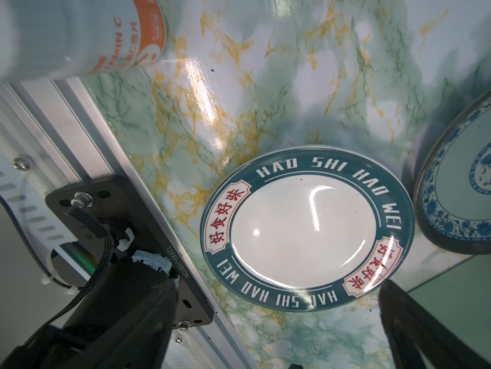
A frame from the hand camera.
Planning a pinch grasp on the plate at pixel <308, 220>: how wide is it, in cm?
18.1 cm
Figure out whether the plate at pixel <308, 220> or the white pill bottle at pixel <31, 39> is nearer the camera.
The white pill bottle
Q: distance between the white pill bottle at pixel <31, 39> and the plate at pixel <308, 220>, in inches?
7.2 in
